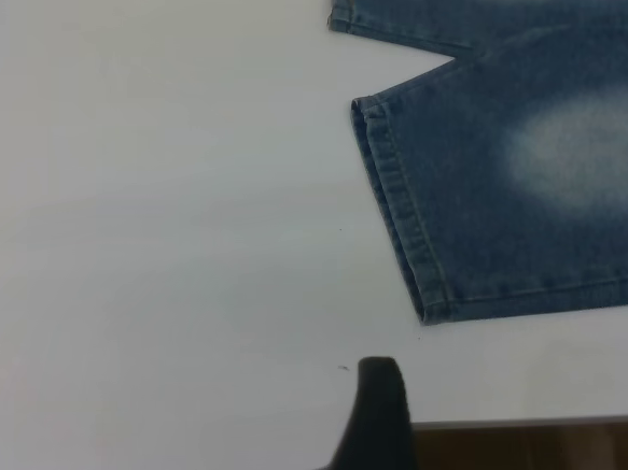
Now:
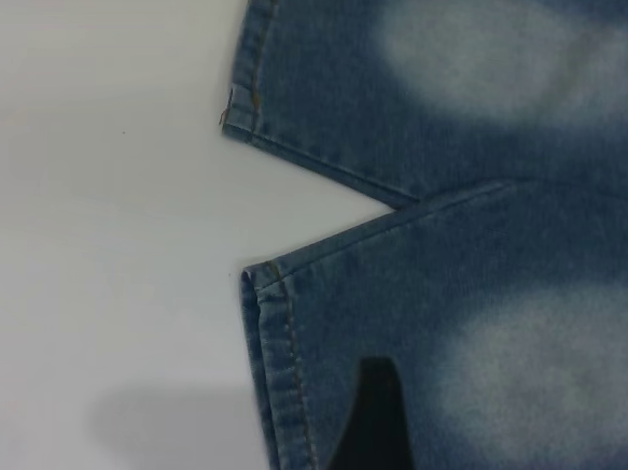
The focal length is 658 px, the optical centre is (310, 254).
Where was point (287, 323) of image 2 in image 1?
[387, 132]
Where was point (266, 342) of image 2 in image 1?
[373, 144]
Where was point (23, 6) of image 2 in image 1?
out of view
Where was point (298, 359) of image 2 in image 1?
[398, 153]
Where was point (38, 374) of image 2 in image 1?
[233, 175]
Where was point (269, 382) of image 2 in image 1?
[378, 167]
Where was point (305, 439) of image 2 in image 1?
[408, 200]
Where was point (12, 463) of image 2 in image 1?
[224, 222]
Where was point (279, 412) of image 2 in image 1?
[387, 184]
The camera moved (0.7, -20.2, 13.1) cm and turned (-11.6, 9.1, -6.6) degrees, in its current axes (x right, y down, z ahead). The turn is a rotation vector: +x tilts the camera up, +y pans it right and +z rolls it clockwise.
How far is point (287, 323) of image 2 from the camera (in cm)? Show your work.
Same point in image 1: (387, 132)
Lens distortion: small
Corrected for the turn = (387, 132) rotated by (11.6, -9.1, 6.6) degrees = (306, -7)
Parallax in y = -7 - 323 = -330 px
Pixels from centre = -7 - 254 = -261 px
Depth = (focal length * move down - pixels from centre * move ahead) / parallax = (658 * (-20.2) - (-261) * 13.1) / (-330) = (-13291.6 - (-3419.1)) / (-330) = -9872.5 / (-330) = 29.9 cm
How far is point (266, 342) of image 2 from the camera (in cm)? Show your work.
Same point in image 1: (373, 144)
Lens distortion: small
Corrected for the turn = (373, 144) rotated by (11.6, -9.1, 6.6) degrees = (290, 3)
Parallax in y = 3 - 342 = -339 px
Pixels from centre = 3 - 254 = -251 px
Depth = (focal length * move down - pixels from centre * move ahead) / parallax = (658 * (-20.2) - (-251) * 13.1) / (-339) = (-13291.6 - (-3288.1)) / (-339) = -10003.5 / (-339) = 29.5 cm
